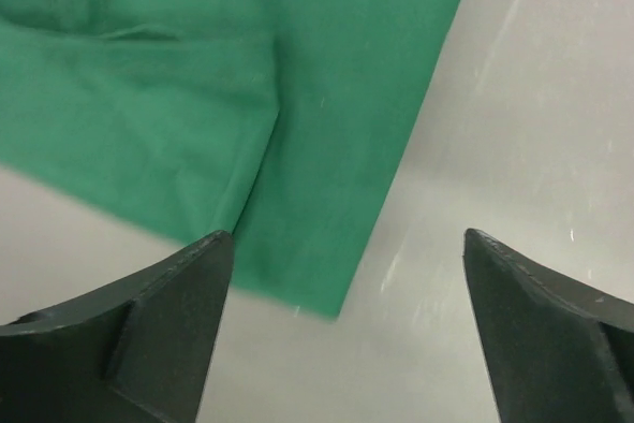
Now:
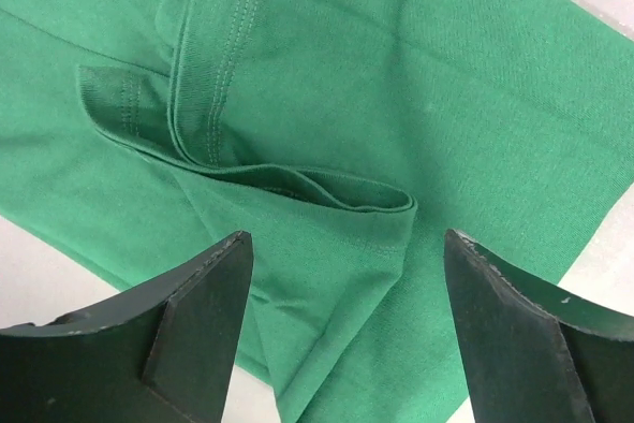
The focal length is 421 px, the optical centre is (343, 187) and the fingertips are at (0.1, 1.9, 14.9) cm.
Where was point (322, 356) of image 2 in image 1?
[230, 203]
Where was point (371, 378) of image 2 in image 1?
[280, 212]
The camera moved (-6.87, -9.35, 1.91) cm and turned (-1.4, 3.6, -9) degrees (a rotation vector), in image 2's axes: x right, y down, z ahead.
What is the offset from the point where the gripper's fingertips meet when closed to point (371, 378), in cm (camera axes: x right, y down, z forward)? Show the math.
In image 1: (280, 212)
Lens distortion: small
Without the rotation = (280, 212) rotated by (1.4, -3.6, 9) degrees = (250, 190)
Disparity in y = 190 - 378 = -188 px
Pixels from centre = 190 - 187 = 3 px
Depth = (focal length · move down - pixels from centre · move ahead) / disparity = (421 · (-9.35) - 3 · 1.91) / (-188) = (-3936.35 - 5.73) / (-188) = -3942.08 / (-188) = 21.0 cm
Right of the camera = (x - centre x) · depth / focal length = (371 - 343) · 21.0 / 421 = 1.4 cm
Down from the camera = (y - centre y) · depth / focal length = (378 - 187) · 21.0 / 421 = 9.5 cm
Offset = (right, down, depth) - fingertips = (1.4, 9.5, 21.0) - (0.1, 1.9, 14.9) = (1.3, 7.6, 6.1) cm
Between the fingers? no
